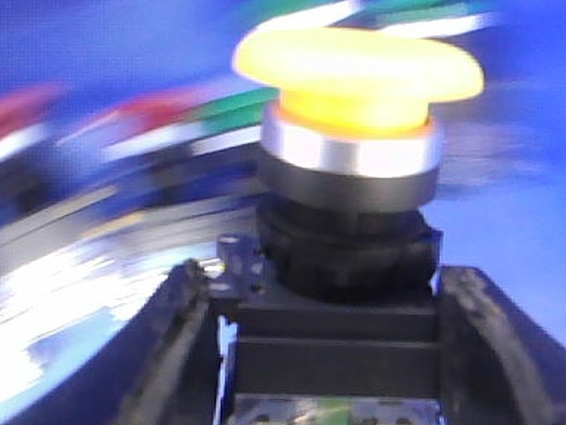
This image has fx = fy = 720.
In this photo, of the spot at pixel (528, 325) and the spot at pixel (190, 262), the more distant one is the spot at pixel (190, 262).
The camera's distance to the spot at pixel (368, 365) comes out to 112 mm.
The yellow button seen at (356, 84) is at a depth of 108 mm.
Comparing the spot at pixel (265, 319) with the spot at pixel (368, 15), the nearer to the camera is the spot at pixel (265, 319).
